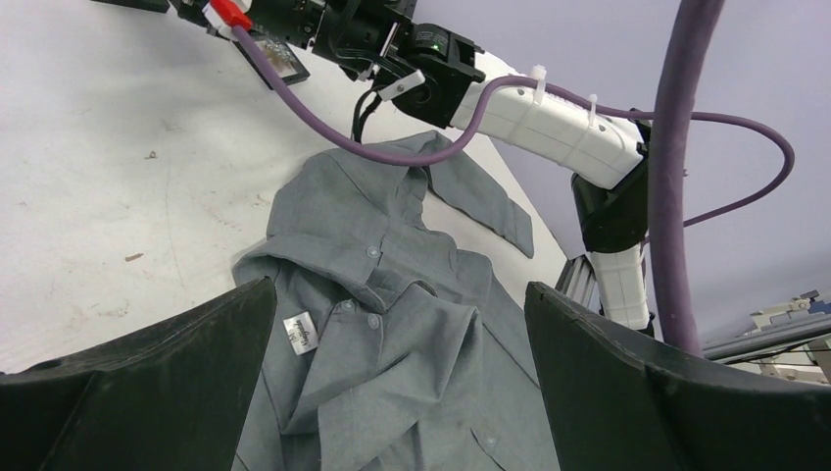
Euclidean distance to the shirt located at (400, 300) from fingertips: 20.7 cm
